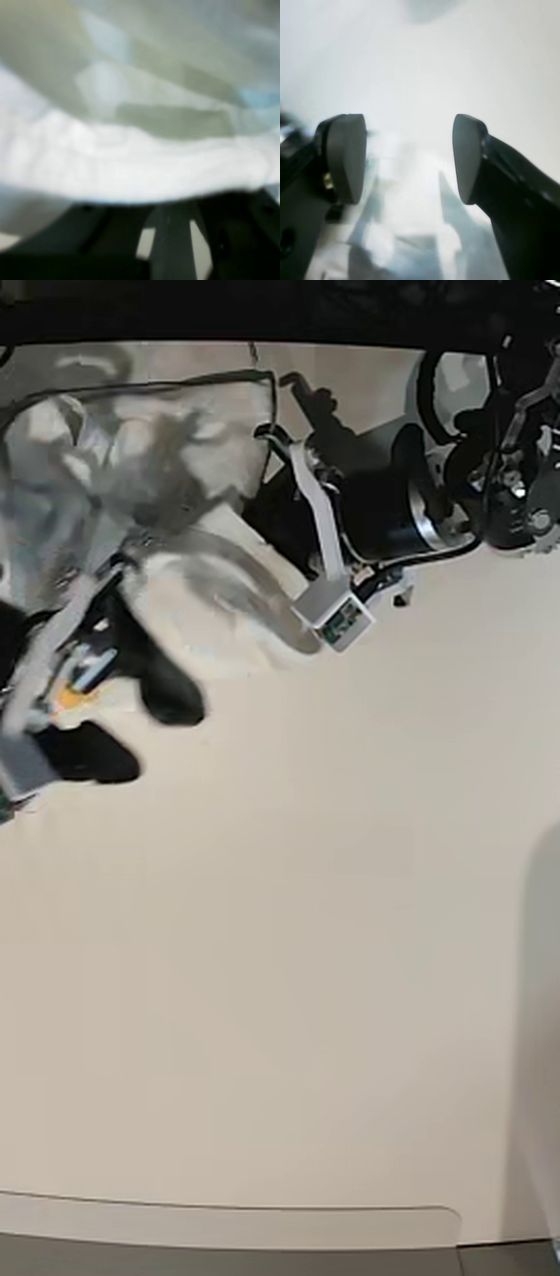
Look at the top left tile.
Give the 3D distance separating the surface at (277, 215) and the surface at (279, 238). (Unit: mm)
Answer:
That's roughly 11 mm.
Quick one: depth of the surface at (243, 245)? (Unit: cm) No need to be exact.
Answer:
Maybe 6 cm.
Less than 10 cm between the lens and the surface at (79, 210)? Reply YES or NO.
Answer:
YES
